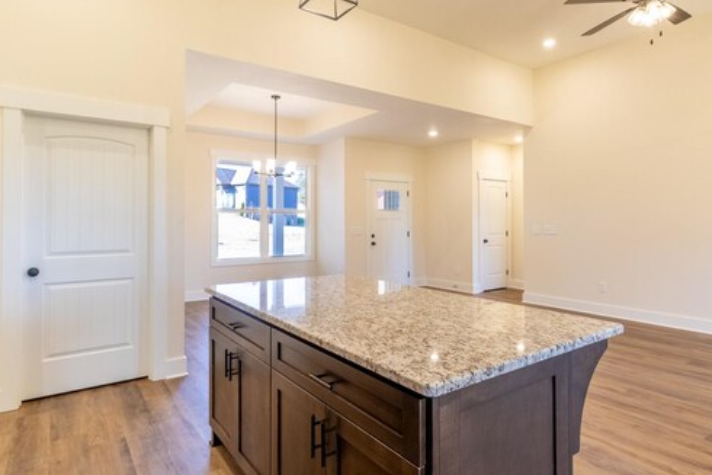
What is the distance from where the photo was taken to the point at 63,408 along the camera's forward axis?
2.93m

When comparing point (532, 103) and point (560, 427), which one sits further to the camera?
point (532, 103)

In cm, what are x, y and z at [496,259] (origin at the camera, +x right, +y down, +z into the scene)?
(252, 39, 748)

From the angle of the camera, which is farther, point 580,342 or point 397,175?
point 397,175

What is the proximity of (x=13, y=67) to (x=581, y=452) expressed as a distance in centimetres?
421

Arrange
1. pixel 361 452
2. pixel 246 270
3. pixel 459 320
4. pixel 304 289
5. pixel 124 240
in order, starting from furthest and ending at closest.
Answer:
pixel 246 270, pixel 124 240, pixel 304 289, pixel 459 320, pixel 361 452

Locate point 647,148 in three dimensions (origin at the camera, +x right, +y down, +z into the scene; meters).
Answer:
(3.48, -1.06, 4.86)

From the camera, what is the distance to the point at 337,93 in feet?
14.9

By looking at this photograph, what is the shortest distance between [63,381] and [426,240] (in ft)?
19.9

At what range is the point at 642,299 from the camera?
4980mm

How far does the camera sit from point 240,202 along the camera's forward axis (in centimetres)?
728

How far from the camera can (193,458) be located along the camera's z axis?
2303mm

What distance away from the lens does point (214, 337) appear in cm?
233

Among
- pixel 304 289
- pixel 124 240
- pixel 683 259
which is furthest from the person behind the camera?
pixel 683 259

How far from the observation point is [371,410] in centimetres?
117

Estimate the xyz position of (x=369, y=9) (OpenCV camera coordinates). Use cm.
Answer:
(15, -237, 432)

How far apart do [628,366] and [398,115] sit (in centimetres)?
376

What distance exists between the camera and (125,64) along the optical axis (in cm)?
322

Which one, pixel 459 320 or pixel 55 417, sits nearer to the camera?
pixel 459 320

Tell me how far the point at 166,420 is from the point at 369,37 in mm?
3895

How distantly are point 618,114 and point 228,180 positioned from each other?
19.1 ft

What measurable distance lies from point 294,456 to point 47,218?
8.68 ft

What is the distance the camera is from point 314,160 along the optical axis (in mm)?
7861
